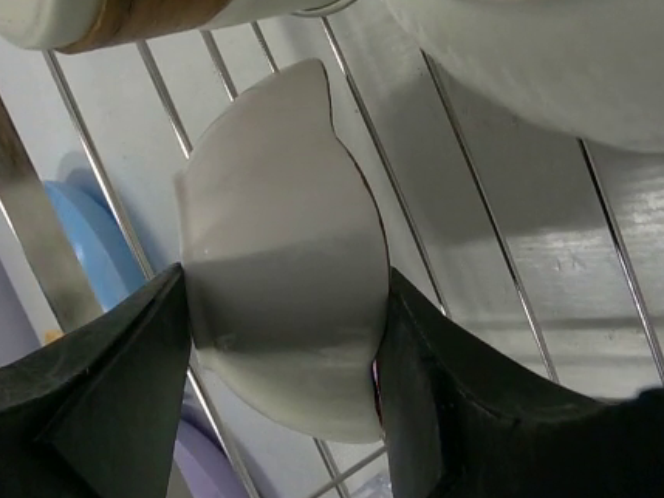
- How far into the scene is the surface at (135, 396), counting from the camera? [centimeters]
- That's 9.7cm.
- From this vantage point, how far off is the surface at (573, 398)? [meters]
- Roughly 0.074m from the viewpoint.
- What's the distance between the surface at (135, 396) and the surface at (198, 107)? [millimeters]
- Straight line: 214mm.
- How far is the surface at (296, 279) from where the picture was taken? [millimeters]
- It's roughly 131mm from the lens.
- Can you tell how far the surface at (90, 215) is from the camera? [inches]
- Looks like 15.7in.
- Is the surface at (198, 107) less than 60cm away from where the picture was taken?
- Yes.
